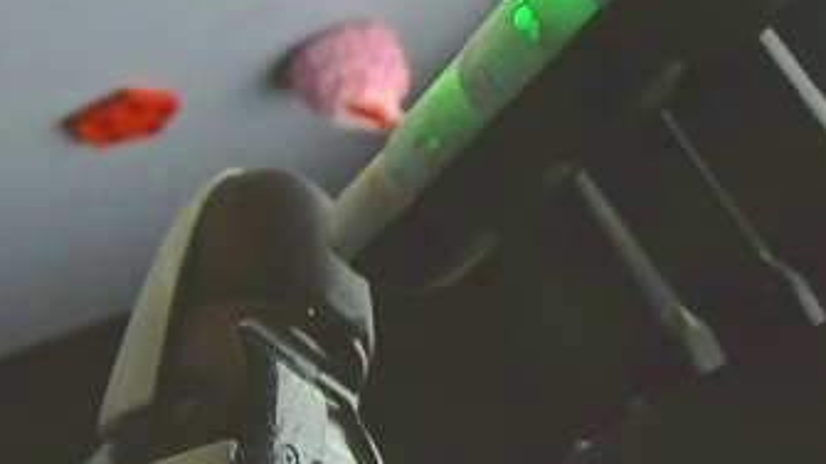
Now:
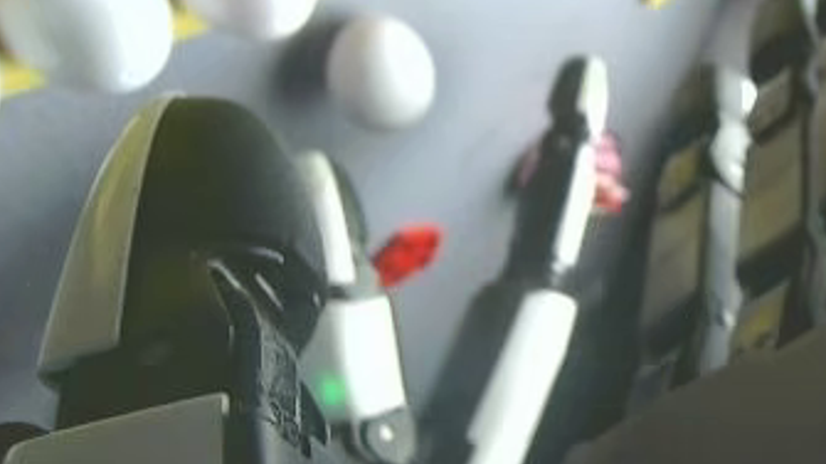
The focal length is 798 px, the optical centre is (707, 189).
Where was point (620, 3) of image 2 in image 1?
out of view
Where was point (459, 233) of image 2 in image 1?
[200, 109]
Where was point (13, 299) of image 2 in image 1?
out of view
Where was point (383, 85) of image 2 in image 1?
out of view
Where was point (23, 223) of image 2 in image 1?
out of view
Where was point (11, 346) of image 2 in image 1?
out of view
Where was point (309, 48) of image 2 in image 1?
out of view
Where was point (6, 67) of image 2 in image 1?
out of view
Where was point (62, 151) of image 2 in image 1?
out of view
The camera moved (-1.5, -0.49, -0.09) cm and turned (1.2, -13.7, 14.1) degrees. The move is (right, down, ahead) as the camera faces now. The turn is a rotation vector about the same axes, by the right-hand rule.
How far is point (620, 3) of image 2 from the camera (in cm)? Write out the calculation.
Same point in image 1: out of view, so can't triangulate
Estimated depth ≈ 40.8 cm
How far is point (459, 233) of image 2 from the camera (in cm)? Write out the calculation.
Same point in image 1: (200, 109)
Lens distortion: small
With the camera's turn undone = (200, 109) rotated by (-1.2, 13.7, -14.1) degrees = (433, 224)
Shift in x = 433 - 459 = -26 px
Pixels from centre = 433 - 707 = -274 px
Depth = (focal length * move right - pixels from centre * move ahead) / shift = (798 * (-1.5) - (-274) * (-0.09)) / (-26) = (-1197 - 24.66) / (-26) = -1221.66 / (-26) = 47.0 cm
